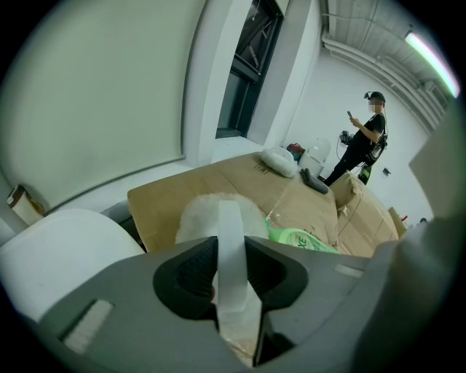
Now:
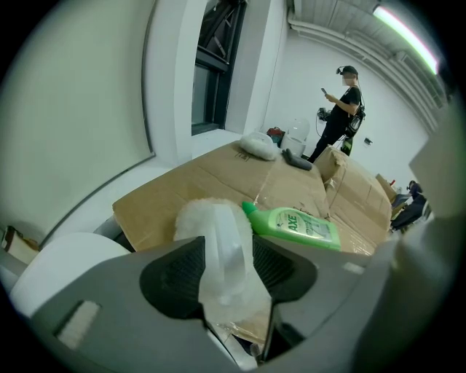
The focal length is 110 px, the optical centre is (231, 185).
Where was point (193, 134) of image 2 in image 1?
[216, 137]
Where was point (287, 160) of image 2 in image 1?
[304, 180]
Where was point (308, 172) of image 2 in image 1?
[323, 195]
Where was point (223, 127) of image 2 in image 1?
[245, 135]
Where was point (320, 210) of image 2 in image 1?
[329, 236]
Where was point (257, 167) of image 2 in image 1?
[274, 182]
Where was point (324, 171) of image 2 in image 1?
[339, 197]
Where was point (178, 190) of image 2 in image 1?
[195, 191]
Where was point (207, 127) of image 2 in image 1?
[229, 133]
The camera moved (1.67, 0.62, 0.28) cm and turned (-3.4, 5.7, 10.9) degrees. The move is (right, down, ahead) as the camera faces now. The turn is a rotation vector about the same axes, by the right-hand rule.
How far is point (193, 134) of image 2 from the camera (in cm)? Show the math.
Match in image 1: (216, 137)
Lens distortion: small
Corrected for the turn = (216, 137) rotated by (3.4, -5.7, -10.9) degrees = (194, 133)
Parallax in x = 194 - 193 = 1 px, too small to triangulate
Estimated depth ~ 87.1 cm
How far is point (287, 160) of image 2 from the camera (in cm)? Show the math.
Match in image 1: (304, 180)
Lens distortion: too large to triangulate
Estimated depth ~ 48.8 cm
